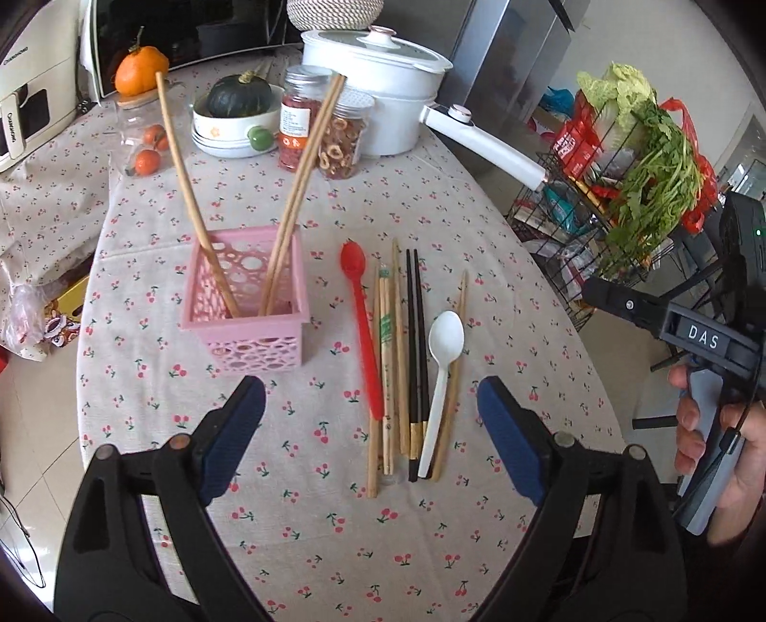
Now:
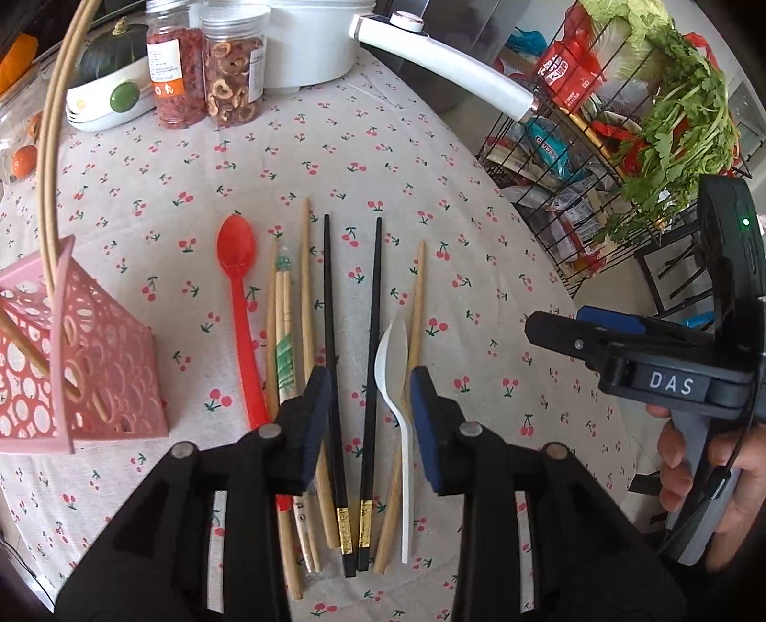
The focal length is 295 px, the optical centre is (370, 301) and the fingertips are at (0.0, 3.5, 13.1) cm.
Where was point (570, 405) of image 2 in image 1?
[567, 388]
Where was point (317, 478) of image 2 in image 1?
[401, 400]
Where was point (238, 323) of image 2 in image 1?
[357, 305]
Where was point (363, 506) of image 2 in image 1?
[425, 425]
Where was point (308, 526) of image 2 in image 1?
[390, 434]
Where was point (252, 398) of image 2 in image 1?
[366, 348]
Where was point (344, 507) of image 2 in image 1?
[415, 423]
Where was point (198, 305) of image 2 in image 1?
[327, 291]
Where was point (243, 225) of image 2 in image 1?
[358, 249]
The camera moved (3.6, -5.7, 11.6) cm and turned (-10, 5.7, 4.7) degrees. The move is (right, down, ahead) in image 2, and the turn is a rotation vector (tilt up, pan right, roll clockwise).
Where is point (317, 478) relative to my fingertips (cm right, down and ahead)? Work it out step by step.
In image 1: (401, 400)
Lens distortion: too large to triangulate
Estimated depth ≈ 13.9 cm
Right of the camera ≈ -2.9 cm
Down from the camera ≈ 9.8 cm
Offset = (right, down, depth) − fingertips = (-2.9, 9.8, 13.9) − (0.0, 3.5, 13.1) = (-2.9, 6.3, 0.8) cm
Between the fingers? no
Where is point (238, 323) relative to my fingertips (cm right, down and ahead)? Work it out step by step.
In image 1: (357, 305)
Lens distortion: too large to triangulate
Estimated depth ≈ 15.8 cm
Right of the camera ≈ -7.6 cm
Down from the camera ≈ 1.3 cm
Offset = (right, down, depth) − fingertips = (-7.6, 1.3, 15.8) − (0.0, 3.5, 13.1) = (-7.6, -2.2, 2.7) cm
Between the fingers? no
